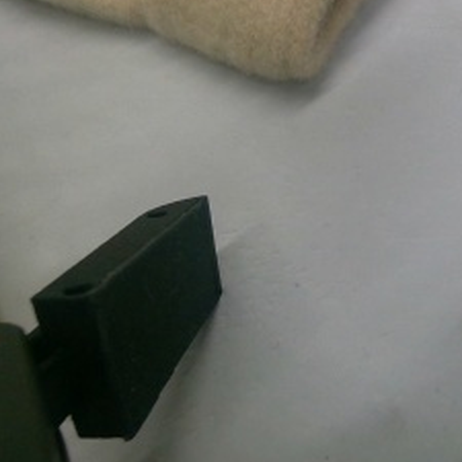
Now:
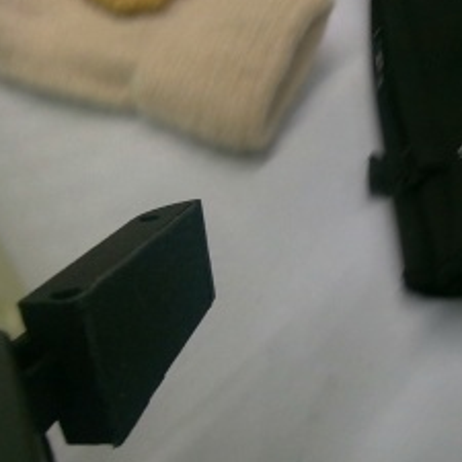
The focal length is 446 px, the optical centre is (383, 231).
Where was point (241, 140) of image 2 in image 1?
[283, 62]
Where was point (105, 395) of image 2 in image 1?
on the gripper
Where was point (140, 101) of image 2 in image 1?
[151, 6]
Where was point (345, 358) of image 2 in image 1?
[421, 383]
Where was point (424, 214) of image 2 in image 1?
moved
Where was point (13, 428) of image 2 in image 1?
on the gripper
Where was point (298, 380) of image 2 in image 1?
[351, 413]
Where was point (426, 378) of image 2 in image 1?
out of view
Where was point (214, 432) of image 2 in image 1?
out of view
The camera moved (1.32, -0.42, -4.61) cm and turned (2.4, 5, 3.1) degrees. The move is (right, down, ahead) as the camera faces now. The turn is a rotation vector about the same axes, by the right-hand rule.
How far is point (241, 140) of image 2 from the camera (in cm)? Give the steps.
In image 1: (283, 62)
Lens distortion: small
Corrected for the turn = (283, 62) rotated by (-2.4, -5, -3.1) degrees = (234, 86)
Shift in y = 86 − 140 = -54 px
Pixels from centre = 86 − 231 = -145 px
Depth = (focal length × move down − pixels from centre × move ahead) ÷ shift = (446 × (-0.42) − (-145) × (-4.61)) ÷ (-54) = (-187.32 − 668.45) ÷ (-54) = -855.77 ÷ (-54) = 15.8 cm
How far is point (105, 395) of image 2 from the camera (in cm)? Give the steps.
In image 1: it moves with the camera, so can't triangulate
Estimated depth ≈ 5.9 cm
